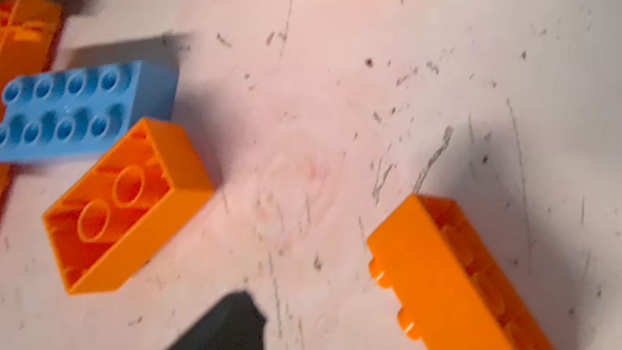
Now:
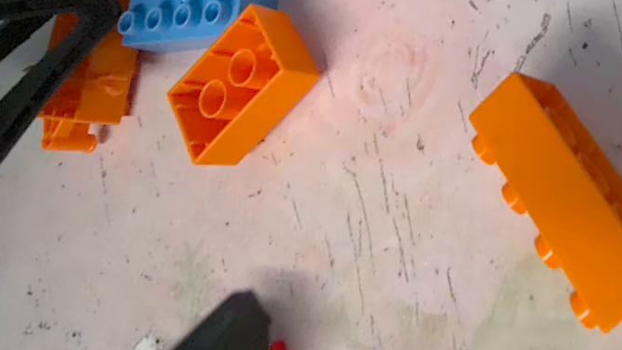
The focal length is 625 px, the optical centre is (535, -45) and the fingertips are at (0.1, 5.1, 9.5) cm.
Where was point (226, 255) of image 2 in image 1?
out of view
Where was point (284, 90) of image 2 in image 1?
[174, 209]
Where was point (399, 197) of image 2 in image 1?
[293, 321]
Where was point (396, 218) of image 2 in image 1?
[289, 343]
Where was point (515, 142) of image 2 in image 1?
[410, 264]
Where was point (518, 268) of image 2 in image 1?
out of view
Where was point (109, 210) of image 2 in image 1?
out of view
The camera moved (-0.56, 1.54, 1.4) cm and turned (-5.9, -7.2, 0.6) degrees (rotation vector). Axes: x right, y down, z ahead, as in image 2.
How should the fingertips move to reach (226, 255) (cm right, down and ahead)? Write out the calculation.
In image 1: out of view, so can't triangulate
Estimated depth: about 24.1 cm
Right of the camera: about -12.0 cm
Down from the camera: about 10.8 cm
From the fingertips = (right, down, depth) - fingertips = (-12.0, 10.8, 24.1) - (0.1, 5.1, 9.5) = (-12.1, 5.7, 14.6) cm
Between the fingers? no
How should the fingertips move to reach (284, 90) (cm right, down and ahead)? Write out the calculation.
In image 1: (174, 209)
Lens distortion: small, but non-square pixels can throw off triangulation
Estimated depth: about 23.2 cm
Right of the camera: about -9.3 cm
Down from the camera: about 4.7 cm
From the fingertips = (right, down, depth) - fingertips = (-9.3, 4.7, 23.2) - (0.1, 5.1, 9.5) = (-9.4, -0.4, 13.7) cm
Between the fingers? no
